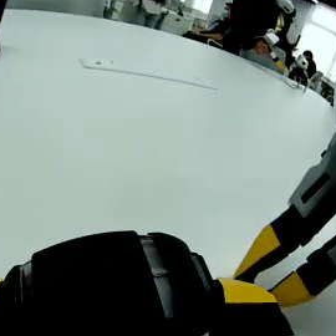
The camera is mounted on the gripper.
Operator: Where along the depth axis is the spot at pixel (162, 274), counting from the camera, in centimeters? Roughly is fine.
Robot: Approx. 9 centimeters.
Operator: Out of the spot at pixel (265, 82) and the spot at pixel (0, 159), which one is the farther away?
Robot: The spot at pixel (265, 82).
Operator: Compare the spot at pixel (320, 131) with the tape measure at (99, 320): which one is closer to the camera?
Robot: The tape measure at (99, 320).
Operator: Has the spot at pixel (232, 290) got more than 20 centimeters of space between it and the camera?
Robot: Nope.
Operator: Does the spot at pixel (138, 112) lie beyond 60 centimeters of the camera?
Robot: Nope.
